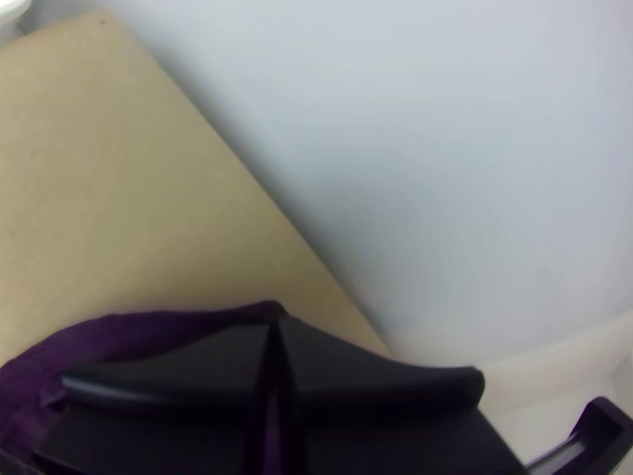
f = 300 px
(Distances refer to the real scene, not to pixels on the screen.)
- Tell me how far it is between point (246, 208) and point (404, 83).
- 338 mm
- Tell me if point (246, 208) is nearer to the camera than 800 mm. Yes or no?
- yes
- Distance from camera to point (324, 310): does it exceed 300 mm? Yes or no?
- yes
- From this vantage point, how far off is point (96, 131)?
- 210 mm
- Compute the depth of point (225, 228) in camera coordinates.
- 330 mm
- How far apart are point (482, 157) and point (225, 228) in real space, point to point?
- 486 mm
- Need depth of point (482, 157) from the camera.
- 512 mm
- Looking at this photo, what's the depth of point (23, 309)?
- 126 mm
